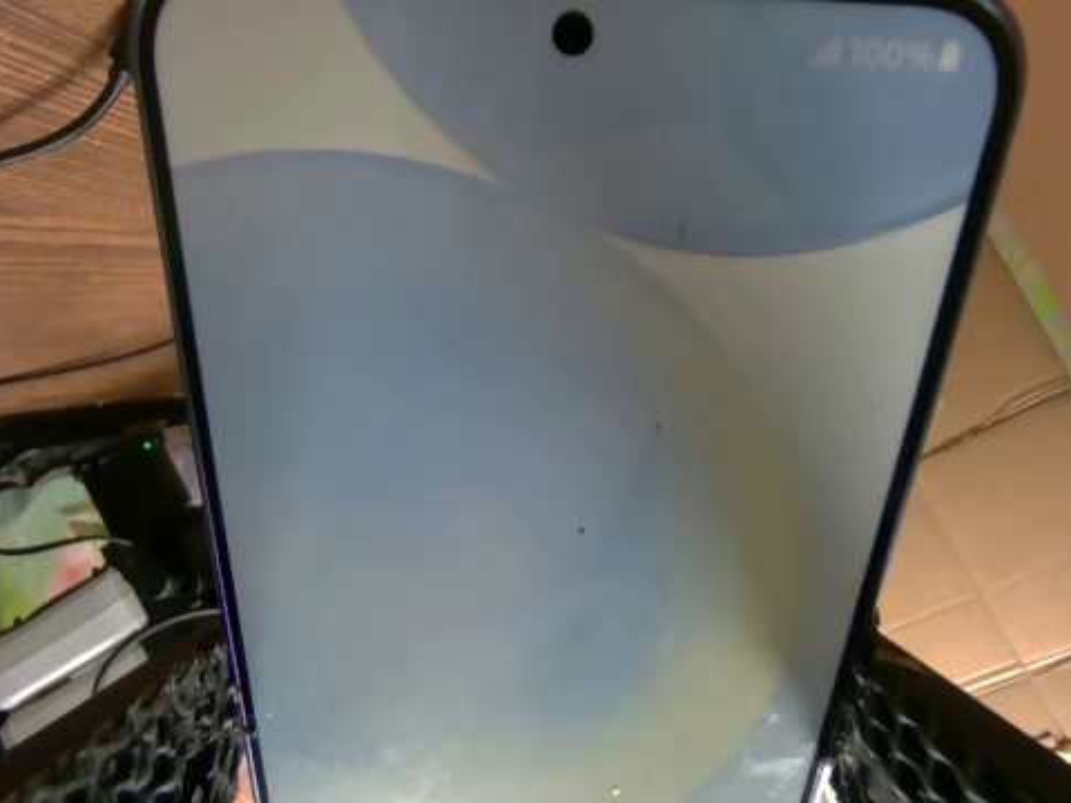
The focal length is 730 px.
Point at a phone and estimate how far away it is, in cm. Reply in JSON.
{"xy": [572, 233], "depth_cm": 6.3}
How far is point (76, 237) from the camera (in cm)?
32.8
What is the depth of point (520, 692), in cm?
8.3
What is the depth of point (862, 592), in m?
0.077
